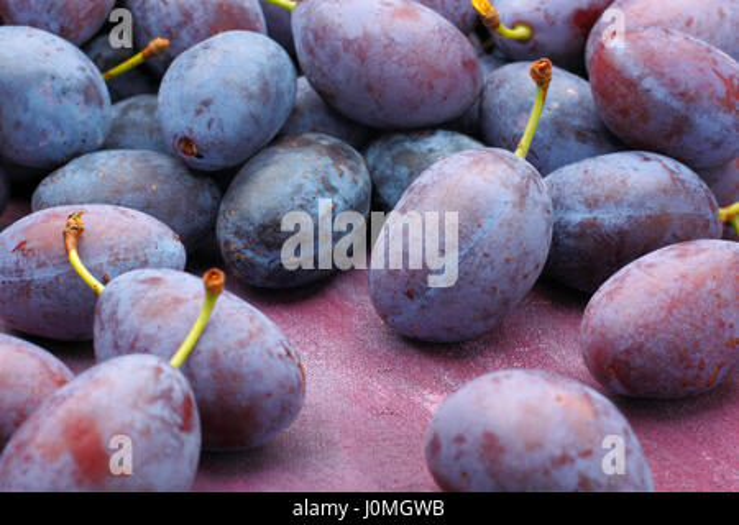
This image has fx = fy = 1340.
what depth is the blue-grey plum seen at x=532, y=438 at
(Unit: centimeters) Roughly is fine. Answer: 25 centimeters
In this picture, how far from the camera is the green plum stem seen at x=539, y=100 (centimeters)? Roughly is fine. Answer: 33 centimeters
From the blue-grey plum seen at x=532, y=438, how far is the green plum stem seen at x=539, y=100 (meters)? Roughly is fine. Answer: 0.11 meters
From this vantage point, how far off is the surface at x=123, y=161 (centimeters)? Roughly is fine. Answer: 34 centimeters
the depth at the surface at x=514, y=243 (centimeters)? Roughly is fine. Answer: 30 centimeters
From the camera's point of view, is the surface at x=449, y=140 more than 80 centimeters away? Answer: no
